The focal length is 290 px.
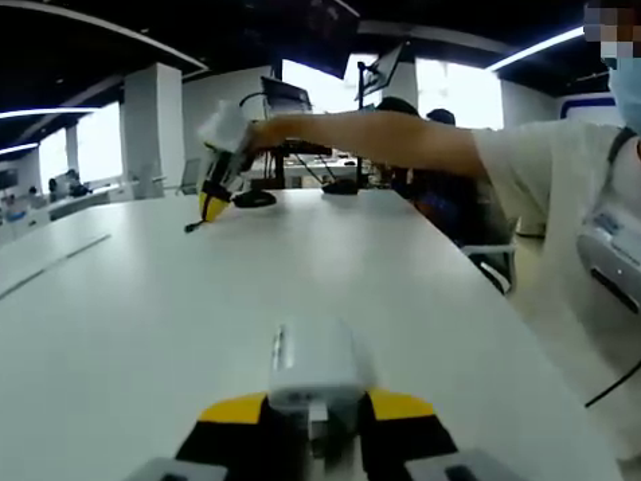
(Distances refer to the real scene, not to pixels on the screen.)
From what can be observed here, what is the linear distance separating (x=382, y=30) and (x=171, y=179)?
3879 mm

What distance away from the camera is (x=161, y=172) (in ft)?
11.985

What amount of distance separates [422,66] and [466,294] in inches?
199.86

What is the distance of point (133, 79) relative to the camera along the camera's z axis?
10.439 ft

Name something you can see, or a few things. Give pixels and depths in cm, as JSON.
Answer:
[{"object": "white table", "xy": [116, 343], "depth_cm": 14.9}, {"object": "white charger adapter", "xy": [312, 362], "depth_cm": 9.9}]

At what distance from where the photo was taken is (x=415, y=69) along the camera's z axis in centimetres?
397.3

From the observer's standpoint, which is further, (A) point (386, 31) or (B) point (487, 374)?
(A) point (386, 31)

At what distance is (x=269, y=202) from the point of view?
60.0cm

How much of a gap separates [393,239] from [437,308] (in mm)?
165

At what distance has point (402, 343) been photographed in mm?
159

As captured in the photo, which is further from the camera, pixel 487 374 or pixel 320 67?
pixel 320 67

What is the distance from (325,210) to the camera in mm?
529

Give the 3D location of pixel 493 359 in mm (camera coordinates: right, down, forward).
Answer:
(105, 69, 135)

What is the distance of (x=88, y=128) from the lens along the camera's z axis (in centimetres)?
427.8

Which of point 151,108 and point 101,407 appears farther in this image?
point 151,108

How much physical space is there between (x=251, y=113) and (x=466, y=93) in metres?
3.768

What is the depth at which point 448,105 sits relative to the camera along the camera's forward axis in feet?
13.414

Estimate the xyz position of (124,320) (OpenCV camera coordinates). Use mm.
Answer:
(-154, 60, 176)
